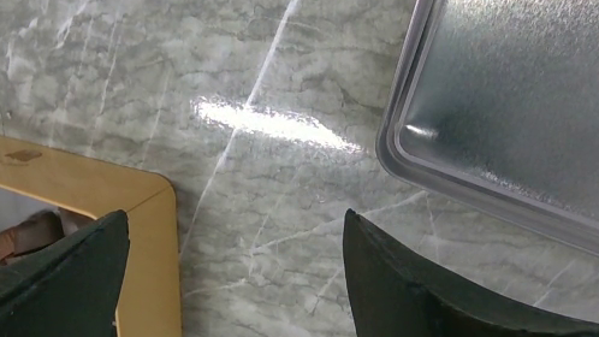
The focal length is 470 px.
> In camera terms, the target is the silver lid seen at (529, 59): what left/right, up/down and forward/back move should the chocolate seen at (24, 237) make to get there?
22.4 centimetres right; 7.7 centimetres up; 11.7 centimetres back
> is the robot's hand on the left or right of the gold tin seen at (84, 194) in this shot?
right
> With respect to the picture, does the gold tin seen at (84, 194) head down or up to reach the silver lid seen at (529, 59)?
up
